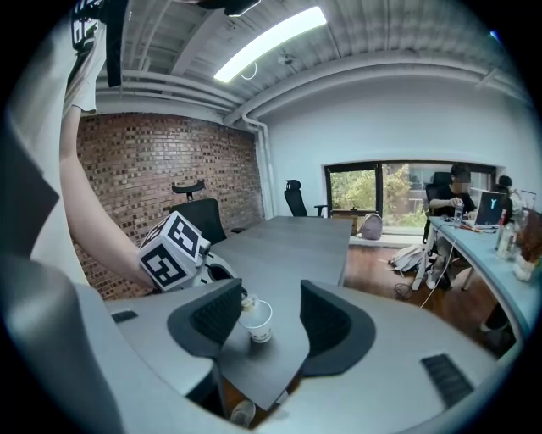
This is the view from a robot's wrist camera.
Compare the depth of the spot at (x=186, y=146) and the spot at (x=203, y=295). Which is farther? The spot at (x=186, y=146).
Give the depth of the spot at (x=351, y=108) relative to the camera. (Unit: cm) About 138 cm.
Given 300 cm, is the spot at (x=181, y=191) nearer the camera than that? Yes.
Is the spot at (x=279, y=150) nearer than 300 cm to the camera or not? Yes.
If you measured from the camera, would the spot at (x=377, y=203) or the spot at (x=318, y=255) be closer? The spot at (x=318, y=255).
How distant is the spot at (x=351, y=108) from the spot at (x=377, y=203), in cm? About 151 cm.
